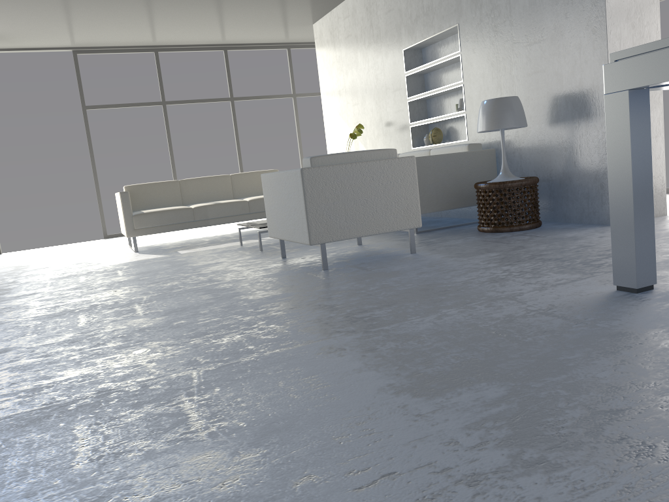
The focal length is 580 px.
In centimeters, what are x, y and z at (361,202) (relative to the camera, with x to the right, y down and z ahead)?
(16, -28, 338)

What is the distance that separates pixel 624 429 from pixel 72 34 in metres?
7.43

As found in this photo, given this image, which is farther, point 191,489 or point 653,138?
point 653,138

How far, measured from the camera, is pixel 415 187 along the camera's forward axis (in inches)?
139

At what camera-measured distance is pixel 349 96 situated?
23.0 feet

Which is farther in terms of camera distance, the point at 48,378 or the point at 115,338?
the point at 115,338

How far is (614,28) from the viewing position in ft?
12.0

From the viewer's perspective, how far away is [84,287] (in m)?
3.72

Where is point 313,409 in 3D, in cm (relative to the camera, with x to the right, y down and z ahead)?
(-5, 38, 139)

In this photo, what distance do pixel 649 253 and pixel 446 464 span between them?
1425mm

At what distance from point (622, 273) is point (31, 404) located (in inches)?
78.9

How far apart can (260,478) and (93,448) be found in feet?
1.50

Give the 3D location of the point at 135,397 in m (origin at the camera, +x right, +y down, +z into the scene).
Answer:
(-0.55, 0.41, 1.61)

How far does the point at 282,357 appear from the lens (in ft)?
5.95

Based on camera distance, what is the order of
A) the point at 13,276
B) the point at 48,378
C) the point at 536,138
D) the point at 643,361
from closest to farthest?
1. the point at 643,361
2. the point at 48,378
3. the point at 536,138
4. the point at 13,276

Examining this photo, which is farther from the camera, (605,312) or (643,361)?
(605,312)

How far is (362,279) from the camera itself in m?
2.94

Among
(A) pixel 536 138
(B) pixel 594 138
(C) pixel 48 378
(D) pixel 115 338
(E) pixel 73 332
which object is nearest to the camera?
(C) pixel 48 378

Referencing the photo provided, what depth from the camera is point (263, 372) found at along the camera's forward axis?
1.70 meters

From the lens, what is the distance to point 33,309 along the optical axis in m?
3.16

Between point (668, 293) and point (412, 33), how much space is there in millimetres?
4221

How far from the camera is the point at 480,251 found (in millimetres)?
3378

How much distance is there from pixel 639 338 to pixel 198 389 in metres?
1.24
